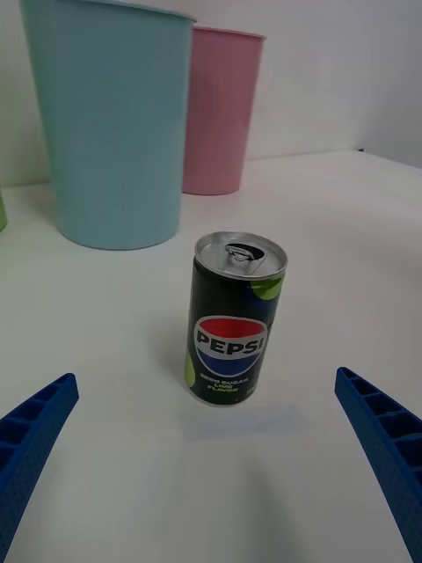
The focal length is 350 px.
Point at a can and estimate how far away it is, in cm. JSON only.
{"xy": [235, 294], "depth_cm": 17.9}
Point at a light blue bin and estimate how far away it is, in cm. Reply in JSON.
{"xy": [113, 100], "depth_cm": 30.4}
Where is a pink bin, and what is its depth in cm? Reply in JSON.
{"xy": [223, 75], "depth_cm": 46.7}
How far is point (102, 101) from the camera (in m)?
0.303
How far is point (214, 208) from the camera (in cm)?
52.0
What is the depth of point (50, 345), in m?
0.261
